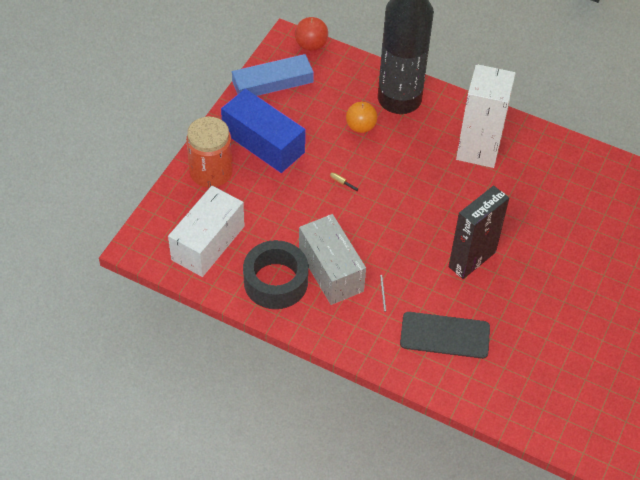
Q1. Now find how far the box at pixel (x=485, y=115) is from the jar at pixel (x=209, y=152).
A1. 0.50 m

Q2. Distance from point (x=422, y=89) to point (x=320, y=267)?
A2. 0.47 m

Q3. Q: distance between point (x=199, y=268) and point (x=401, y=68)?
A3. 0.54 m

